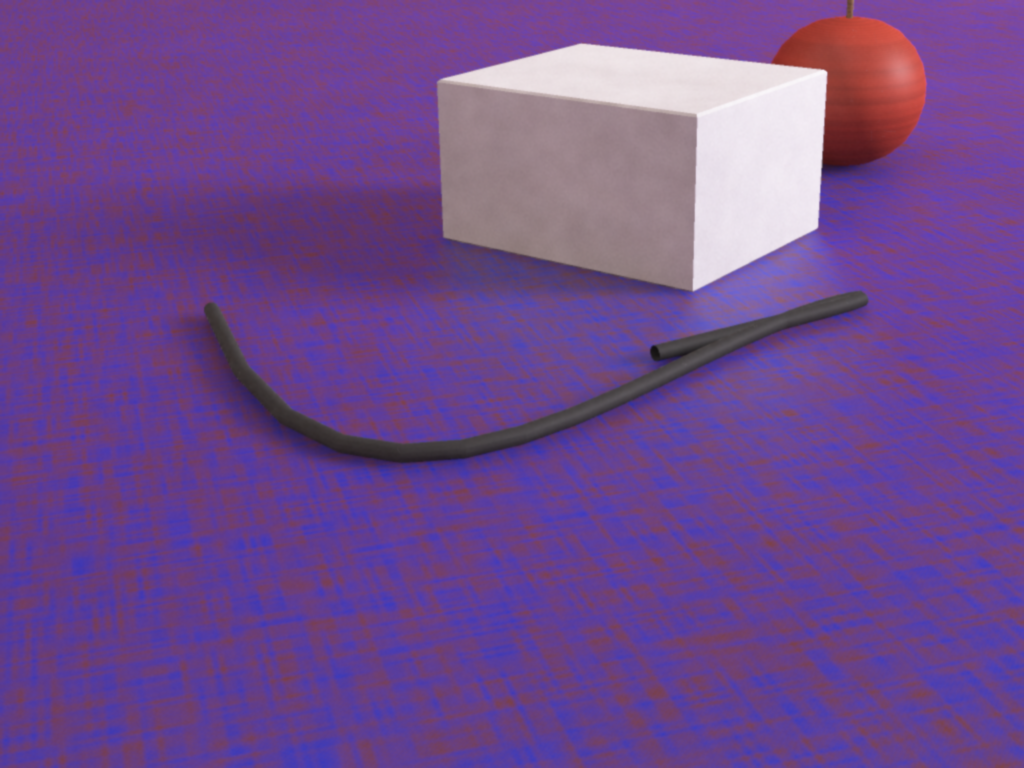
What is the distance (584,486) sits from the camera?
0.330 meters

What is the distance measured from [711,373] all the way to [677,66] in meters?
0.149

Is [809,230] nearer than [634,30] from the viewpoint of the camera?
Yes

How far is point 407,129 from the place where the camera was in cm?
66.3

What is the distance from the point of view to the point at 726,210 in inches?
17.86

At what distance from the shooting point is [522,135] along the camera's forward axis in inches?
18.52

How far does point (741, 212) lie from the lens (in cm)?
46.2

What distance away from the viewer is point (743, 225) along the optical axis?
0.464 meters

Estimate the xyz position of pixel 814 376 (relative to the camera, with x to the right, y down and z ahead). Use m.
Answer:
(0.079, -0.002, 0.386)

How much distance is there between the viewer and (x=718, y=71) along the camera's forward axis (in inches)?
19.19

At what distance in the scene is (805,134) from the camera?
0.484 m

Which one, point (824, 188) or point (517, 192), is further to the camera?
point (824, 188)

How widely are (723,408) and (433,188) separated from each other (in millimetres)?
231

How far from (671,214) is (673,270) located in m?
0.017

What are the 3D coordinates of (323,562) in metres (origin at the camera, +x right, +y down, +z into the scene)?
(-0.038, 0.036, 0.301)

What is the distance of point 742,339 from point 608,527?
109mm

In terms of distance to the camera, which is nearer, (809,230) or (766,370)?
(766,370)
